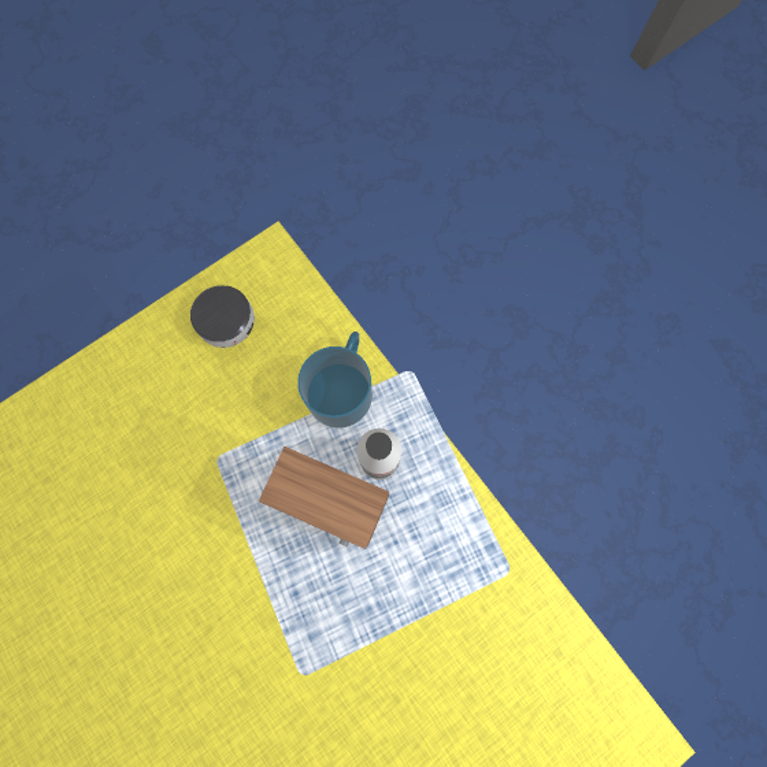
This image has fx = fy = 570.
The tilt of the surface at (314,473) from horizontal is 0 degrees.
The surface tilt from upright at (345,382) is 90 degrees.
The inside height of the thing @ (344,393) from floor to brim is 7.4 cm.
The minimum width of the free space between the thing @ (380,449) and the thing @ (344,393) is 3.4 cm.
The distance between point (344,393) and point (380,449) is 17.8 cm.
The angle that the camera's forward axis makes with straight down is 14 degrees.
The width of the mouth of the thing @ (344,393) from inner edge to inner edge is 8.9 cm.
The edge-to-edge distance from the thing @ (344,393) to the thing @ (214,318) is 11.3 cm.
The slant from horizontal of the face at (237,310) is 0 degrees.
